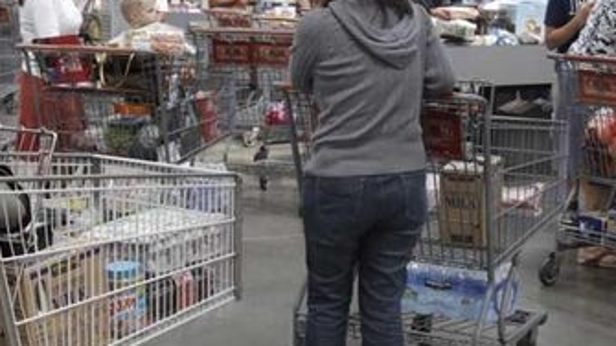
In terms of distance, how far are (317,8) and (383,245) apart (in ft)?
2.51

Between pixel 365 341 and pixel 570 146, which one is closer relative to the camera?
pixel 365 341

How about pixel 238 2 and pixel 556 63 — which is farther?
pixel 238 2

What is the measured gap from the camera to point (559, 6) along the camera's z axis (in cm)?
787

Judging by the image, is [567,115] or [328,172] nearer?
[328,172]

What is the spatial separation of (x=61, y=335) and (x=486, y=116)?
69.9 inches

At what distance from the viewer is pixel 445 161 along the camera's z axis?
451 cm

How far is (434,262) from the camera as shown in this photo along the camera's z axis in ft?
15.5

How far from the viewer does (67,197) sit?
3295mm

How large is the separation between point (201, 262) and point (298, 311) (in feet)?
4.14

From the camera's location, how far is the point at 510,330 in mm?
5007

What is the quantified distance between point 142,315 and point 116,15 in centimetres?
681

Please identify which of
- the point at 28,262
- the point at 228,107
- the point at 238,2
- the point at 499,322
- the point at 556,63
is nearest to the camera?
the point at 28,262

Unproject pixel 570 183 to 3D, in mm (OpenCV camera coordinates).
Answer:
(1294, 51, 6342)

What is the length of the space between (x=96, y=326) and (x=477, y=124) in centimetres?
170

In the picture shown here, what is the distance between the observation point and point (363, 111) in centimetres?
389

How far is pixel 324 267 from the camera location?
13.1ft

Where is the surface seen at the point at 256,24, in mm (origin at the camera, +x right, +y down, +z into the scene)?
(-386, -1107, 9736)

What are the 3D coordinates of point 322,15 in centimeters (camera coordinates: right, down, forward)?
(4, -47, 390)

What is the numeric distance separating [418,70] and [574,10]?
4084 mm

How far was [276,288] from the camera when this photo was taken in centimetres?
621

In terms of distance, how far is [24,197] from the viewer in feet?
10.1

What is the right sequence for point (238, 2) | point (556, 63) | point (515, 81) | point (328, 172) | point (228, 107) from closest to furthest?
point (328, 172) < point (556, 63) < point (228, 107) < point (515, 81) < point (238, 2)
